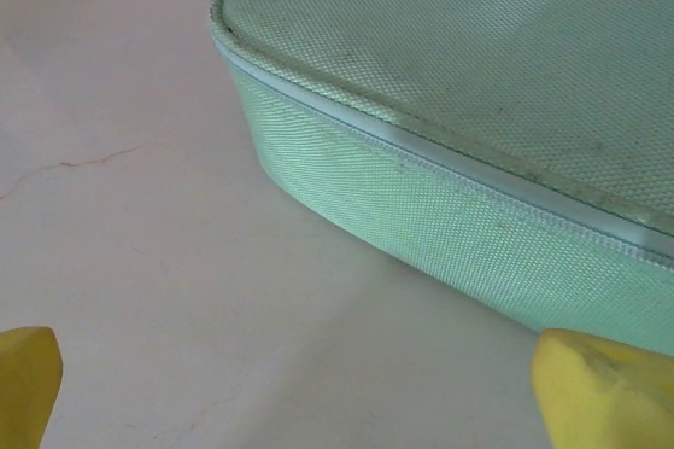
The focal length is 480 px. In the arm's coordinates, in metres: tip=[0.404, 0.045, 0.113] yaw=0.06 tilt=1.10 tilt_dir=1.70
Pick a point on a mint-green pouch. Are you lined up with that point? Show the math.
Mint-green pouch: at (453, 62)
Going straight down, the gripper lands at: (329, 432)
Gap right in the image ≈ 0.051 m
Gap up in the image ≈ 0.094 m
Image right, in the arm's axes = (cos(yaw), sin(yaw)) = (cos(0.06), sin(0.06)) = (0.998, 0.060)
Image up, in the arm's axes = (-sin(yaw), cos(yaw)) = (-0.060, 0.998)
Move = gap right × image right + gap up × image up = 0.051 × (0.998, 0.060) + 0.094 × (-0.060, 0.998) = (0.045, 0.097) m
New position = tip + move = (0.404, 0.045) + (0.045, 0.097) = (0.449, 0.142) m
Length of the move = √(0.045² + 0.097²) = 0.107 m
Lined up (within 0.02 m)? 0.107 ≥ 0.02, so no
